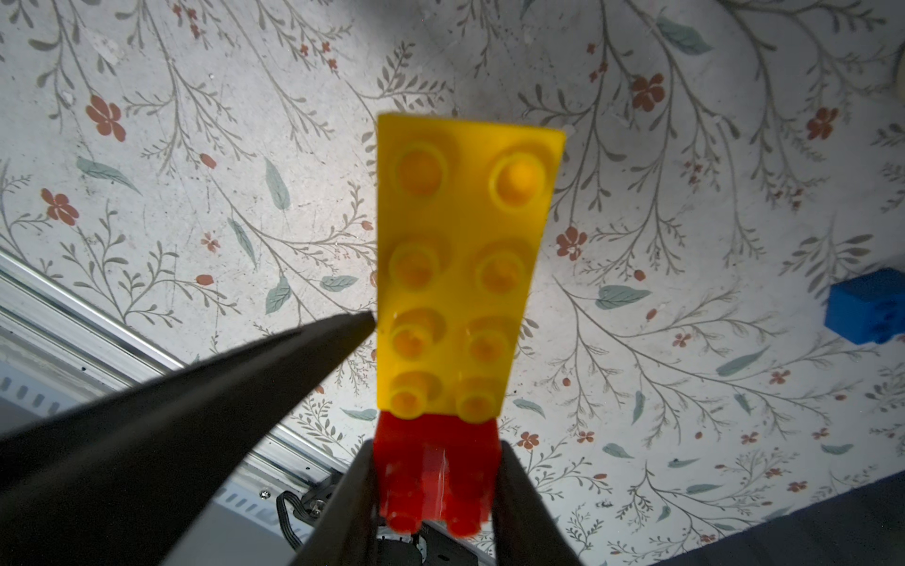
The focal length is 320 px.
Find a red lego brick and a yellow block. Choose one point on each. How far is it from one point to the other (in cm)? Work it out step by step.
Red lego brick: at (435, 454), depth ≈ 7.9 cm
Yellow block: at (466, 178), depth ≈ 5.6 cm
Difference in the image plane ≈ 5.8 cm
Depth difference = 7.9 - 5.6 = 2.3 cm
Distance = sqrt(difference in the image plane^2 + depth difference^2) = sqrt(5.8^2 + 2.3^2) = 6.2 cm
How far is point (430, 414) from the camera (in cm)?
8.1
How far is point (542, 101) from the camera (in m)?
0.15
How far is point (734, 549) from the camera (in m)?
0.35
